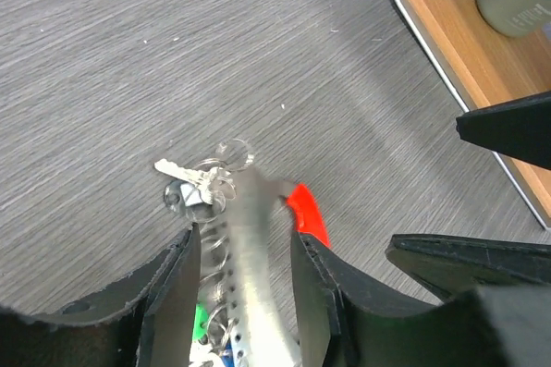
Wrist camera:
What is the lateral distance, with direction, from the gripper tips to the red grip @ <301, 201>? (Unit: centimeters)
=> 3.8 right
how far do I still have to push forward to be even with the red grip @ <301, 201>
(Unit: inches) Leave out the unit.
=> 3.5
